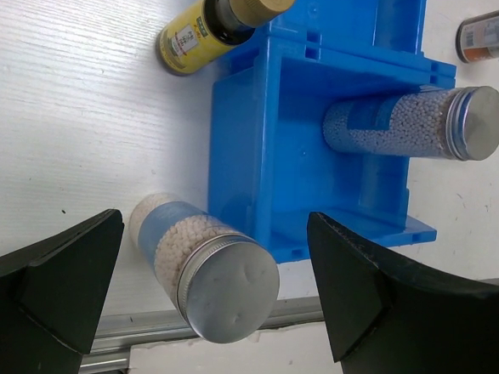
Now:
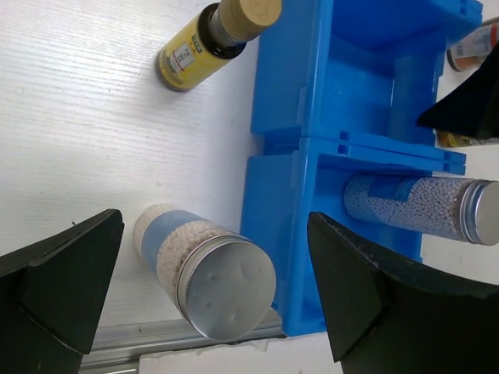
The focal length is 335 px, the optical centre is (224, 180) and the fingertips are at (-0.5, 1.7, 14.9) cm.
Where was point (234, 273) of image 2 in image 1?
[238, 275]
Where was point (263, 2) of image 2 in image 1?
out of view
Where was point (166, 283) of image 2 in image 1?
[164, 281]
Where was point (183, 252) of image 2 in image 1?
[183, 251]
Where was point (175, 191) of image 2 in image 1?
[171, 180]
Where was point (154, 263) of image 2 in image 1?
[152, 258]
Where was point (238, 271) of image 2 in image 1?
[242, 273]
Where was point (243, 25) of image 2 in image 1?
[254, 9]
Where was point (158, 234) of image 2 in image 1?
[157, 227]
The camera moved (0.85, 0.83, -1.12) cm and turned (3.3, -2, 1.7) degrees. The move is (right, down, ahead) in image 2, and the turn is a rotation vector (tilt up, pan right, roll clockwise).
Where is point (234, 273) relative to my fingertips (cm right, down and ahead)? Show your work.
Match in image 1: (238, 275)
Lens distortion: small
With the camera's turn undone = (238, 275) rotated by (-3.3, 2, -1.7) degrees = (253, 296)
Parallax in y = 296 - 273 = 23 px
Pixels from centre = 296 - 180 = 116 px
Depth = (focal length * move down - pixels from centre * move ahead) / parallax = (335 * 0.83 - 116 * (-1.12)) / 23 = (278.05 - (-129.92)) / 23 = 407.97 / 23 = 17.7 cm
Right of the camera = (x - centre x) * depth / focal length = (234 - 224) * 17.7 / 335 = 0.5 cm
Down from the camera = (y - centre y) * depth / focal length = (273 - 180) * 17.7 / 335 = 4.9 cm
From the fingertips = (right, down, depth) - fingertips = (0.5, 4.9, 17.7) - (-0.5, 1.7, 14.9) = (1.0, 3.2, 2.8) cm
Is that point where the fingertips would close? no
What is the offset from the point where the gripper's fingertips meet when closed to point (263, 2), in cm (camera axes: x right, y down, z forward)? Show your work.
Match in image 1: out of view, so can't triangulate
Depth by eye ~ 17.9 cm
Right of the camera ~ 2.1 cm
Down from the camera ~ -9.7 cm
From the fingertips = (right, down, depth) - fingertips = (2.1, -9.7, 17.9) - (-0.5, 1.7, 14.9) = (2.6, -11.4, 3.0) cm
Is that point where the fingertips would close? no
